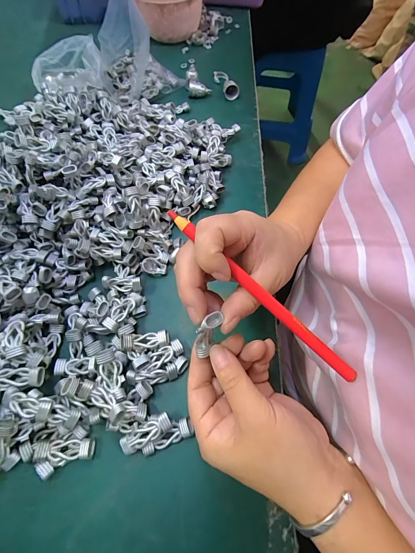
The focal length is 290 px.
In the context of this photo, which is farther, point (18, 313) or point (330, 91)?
point (330, 91)

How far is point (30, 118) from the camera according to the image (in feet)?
1.16

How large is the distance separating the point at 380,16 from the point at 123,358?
6.604 ft

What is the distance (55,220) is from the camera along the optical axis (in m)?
0.33

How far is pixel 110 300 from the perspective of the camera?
1.025 ft

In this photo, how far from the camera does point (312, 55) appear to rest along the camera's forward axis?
2.969 ft

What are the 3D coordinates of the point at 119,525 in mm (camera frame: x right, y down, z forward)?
(-68, 192, 255)

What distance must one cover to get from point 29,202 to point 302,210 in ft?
0.97

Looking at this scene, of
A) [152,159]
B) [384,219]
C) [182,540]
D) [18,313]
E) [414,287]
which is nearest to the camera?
[414,287]

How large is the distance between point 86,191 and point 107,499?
0.29m

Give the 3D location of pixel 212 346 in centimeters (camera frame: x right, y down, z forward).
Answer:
(0.5, 5.0, 22.8)

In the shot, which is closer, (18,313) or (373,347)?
(373,347)

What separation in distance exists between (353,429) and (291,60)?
1.08 meters

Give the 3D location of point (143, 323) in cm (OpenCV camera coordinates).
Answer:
(-6.7, 4.7, 31.8)

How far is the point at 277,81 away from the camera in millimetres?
1277

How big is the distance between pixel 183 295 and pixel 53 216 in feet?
0.70

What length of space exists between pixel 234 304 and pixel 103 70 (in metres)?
0.46

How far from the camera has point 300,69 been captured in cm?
92.7

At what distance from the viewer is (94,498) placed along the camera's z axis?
262 millimetres

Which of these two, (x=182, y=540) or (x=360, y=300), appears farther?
(x=182, y=540)

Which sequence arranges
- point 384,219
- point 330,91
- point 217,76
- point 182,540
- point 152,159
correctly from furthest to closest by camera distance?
1. point 330,91
2. point 217,76
3. point 152,159
4. point 182,540
5. point 384,219

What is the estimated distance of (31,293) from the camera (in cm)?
29.3

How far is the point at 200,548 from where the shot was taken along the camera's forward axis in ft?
0.82
